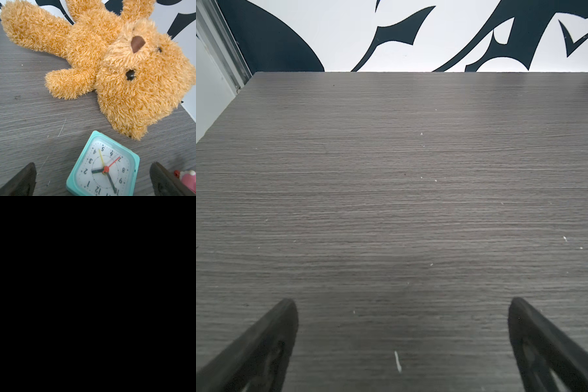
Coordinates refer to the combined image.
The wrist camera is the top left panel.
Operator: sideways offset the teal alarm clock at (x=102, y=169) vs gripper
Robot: right 0.006 m
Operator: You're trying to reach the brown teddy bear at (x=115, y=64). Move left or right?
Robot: right
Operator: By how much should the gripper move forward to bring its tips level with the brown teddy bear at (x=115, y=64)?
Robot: 0.080 m
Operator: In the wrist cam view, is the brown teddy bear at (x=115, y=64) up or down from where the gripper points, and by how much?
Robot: up 0.062 m
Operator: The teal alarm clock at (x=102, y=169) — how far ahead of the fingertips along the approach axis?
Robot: 0.013 m
